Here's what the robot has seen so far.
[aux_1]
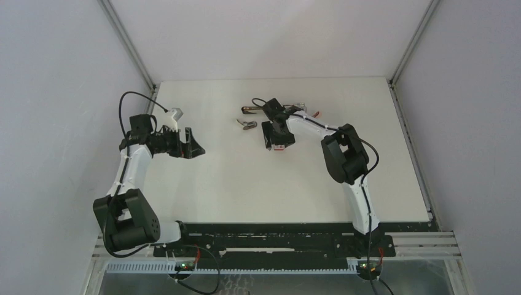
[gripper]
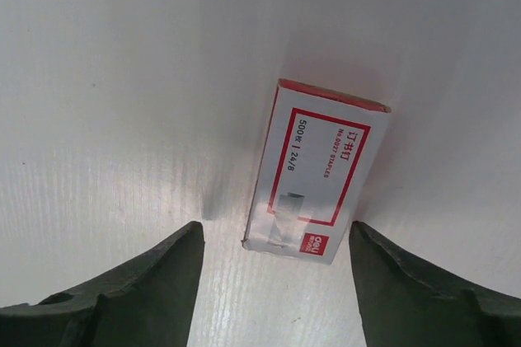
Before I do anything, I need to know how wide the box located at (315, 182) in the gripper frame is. 4.0 centimetres
